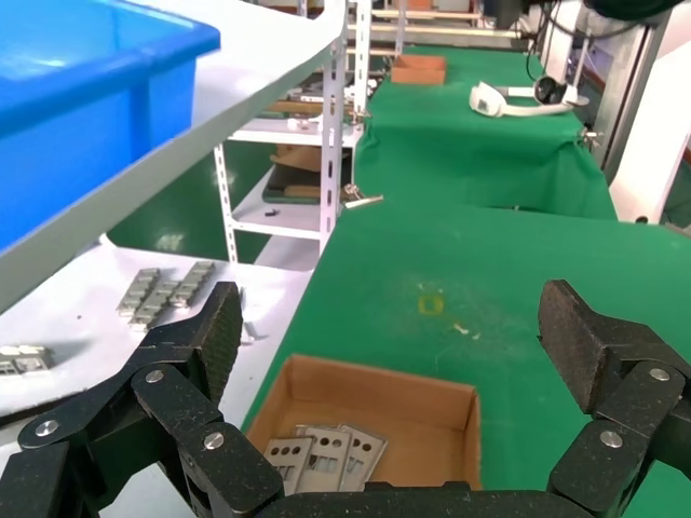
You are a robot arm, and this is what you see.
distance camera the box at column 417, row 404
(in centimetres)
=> 43.2 centimetres.
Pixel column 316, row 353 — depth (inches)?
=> 20.5 inches.
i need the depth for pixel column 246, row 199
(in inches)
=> 69.7 inches.
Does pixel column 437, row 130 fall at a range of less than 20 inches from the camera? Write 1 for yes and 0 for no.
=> 0
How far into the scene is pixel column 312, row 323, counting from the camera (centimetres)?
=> 56.1 centimetres.
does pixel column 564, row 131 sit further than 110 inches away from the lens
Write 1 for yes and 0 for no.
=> 0
